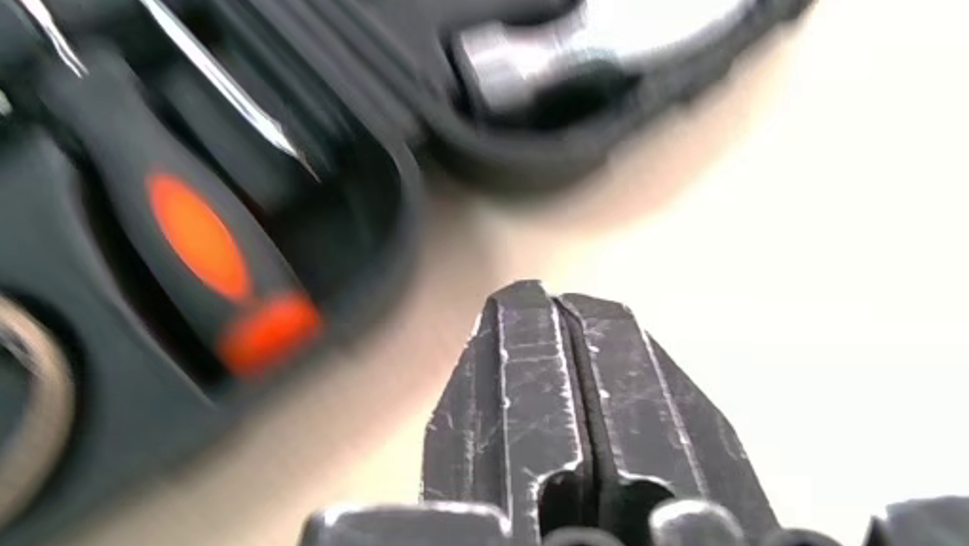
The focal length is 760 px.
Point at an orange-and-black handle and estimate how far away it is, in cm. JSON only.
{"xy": [206, 250], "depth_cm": 15.5}
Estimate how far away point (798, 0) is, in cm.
19.7
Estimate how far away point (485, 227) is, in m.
0.18
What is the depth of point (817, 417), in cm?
16.6
